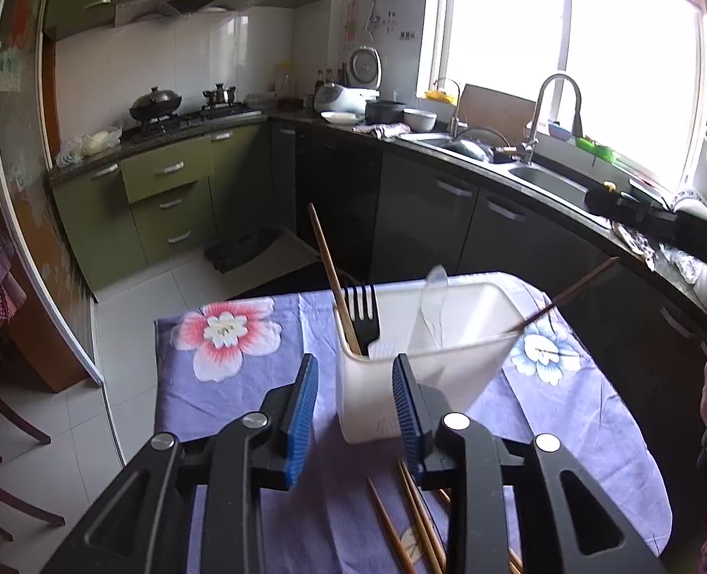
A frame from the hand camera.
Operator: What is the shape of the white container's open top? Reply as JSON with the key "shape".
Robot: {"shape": "rectangular"}
Operator: what is distance of the point at (x=420, y=182) to the camera
Measure in meters. Leave out the unit.
Robot: 0.974
Operator: Measure the purple flowered tablecloth near (x=237, y=391) to the white rectangular plastic utensil holder near (x=437, y=361), straight line. Measure in meters. Leave out the unit.
Robot: 0.235
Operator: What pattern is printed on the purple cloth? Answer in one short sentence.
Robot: The purple cloth has large flowers printed on it.
Operator: Could you check if the purple flowered tablecloth near (x=237, y=391) is closer to the camera than 0.2 meters?
Robot: no
Operator: Can you tell if the white rectangular plastic utensil holder near (x=437, y=361) is more than 0.29 meters away from the camera?
Robot: no
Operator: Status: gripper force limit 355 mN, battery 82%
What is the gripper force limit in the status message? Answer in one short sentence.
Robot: The gripper force limit is 355 mN.
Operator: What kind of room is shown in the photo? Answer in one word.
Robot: Kitchen
